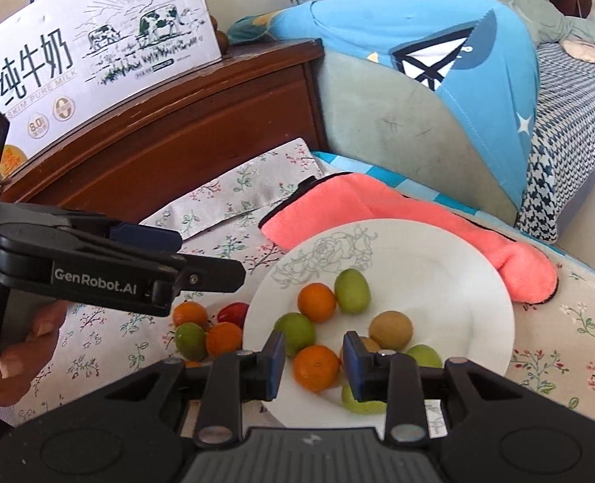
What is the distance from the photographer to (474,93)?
26.2cm

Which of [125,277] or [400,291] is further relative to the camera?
[400,291]

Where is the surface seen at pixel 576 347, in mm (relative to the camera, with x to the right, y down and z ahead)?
(218, 79, 176)

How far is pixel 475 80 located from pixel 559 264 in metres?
0.194

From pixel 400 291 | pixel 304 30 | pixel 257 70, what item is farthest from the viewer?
pixel 304 30

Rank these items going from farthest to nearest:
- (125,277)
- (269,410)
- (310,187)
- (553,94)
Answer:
(553,94)
(310,187)
(269,410)
(125,277)

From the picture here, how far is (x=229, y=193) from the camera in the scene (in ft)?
1.352

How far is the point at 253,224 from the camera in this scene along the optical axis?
1.286ft

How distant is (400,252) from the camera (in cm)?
27.4

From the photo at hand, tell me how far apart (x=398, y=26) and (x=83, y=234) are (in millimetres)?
347

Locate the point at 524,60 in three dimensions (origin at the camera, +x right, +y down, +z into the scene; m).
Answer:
(0.205, -0.172, 0.212)

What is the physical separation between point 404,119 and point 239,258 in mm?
254

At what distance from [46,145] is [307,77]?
37.8 cm

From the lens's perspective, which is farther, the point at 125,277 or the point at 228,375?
the point at 125,277

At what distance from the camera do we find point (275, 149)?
17.86 inches

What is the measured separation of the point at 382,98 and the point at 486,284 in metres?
0.267

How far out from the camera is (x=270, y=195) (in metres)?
0.430

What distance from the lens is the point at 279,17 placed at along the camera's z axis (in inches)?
18.05

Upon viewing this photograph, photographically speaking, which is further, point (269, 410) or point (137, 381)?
point (269, 410)

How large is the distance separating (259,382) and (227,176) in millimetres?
363

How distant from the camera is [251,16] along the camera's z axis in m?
0.611

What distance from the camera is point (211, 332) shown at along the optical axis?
241mm

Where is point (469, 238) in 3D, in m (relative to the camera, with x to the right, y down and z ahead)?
(0.151, -0.005, 0.261)
